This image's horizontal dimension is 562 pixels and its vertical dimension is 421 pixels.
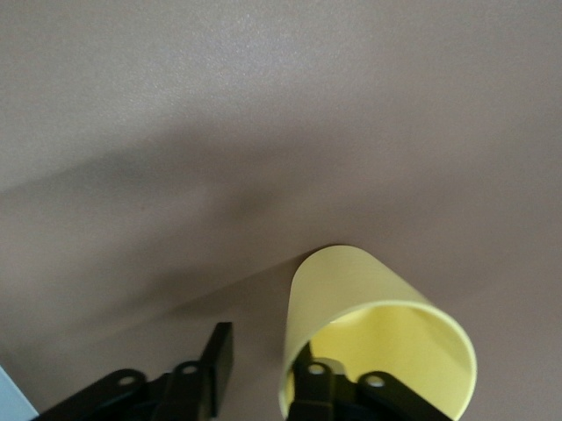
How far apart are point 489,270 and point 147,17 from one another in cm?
25.3

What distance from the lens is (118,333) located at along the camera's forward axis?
19.9 centimetres

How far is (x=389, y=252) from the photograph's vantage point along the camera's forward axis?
0.214 meters

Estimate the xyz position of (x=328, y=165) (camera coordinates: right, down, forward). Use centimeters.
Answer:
(2.5, -2.7, 19.0)

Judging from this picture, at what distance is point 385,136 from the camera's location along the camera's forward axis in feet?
0.623

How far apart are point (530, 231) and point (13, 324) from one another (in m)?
0.322

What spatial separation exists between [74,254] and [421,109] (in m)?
0.205

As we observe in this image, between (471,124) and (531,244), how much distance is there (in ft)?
0.332

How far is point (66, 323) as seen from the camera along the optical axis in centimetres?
19.1

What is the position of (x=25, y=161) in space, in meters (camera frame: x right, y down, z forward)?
(-0.125, -0.025, 0.162)

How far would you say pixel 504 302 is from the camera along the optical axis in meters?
0.244

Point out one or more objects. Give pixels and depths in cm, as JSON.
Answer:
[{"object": "yellow cup", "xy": [377, 338], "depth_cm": 19.9}]

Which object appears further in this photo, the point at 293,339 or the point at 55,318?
the point at 55,318

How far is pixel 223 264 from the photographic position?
198mm

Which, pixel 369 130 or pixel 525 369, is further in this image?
pixel 525 369

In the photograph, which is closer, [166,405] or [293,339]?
[166,405]

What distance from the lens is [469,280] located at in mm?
232

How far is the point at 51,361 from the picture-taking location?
0.196 metres
